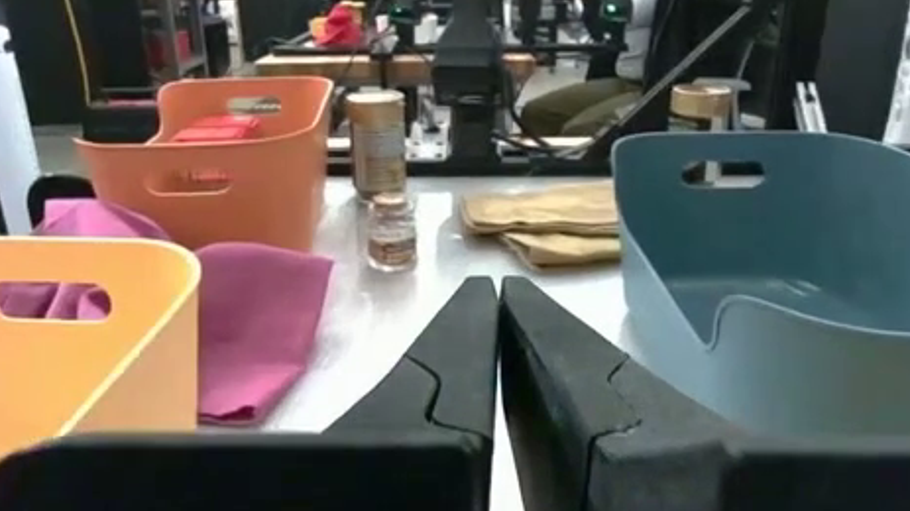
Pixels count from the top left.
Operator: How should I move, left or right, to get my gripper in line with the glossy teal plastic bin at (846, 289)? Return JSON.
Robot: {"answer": "right"}
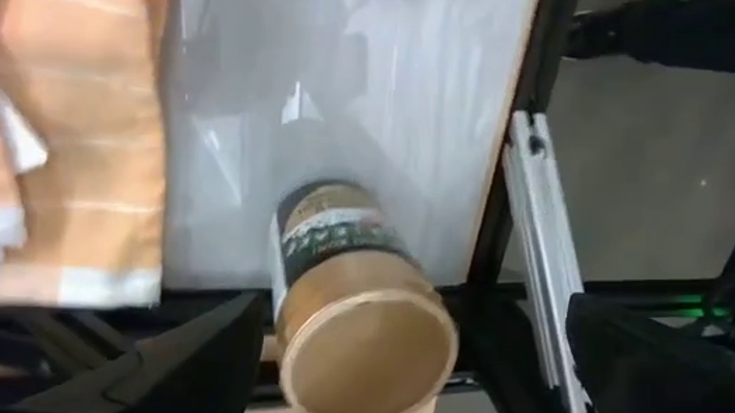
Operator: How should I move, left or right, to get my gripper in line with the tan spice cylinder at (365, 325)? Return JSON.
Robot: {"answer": "left"}
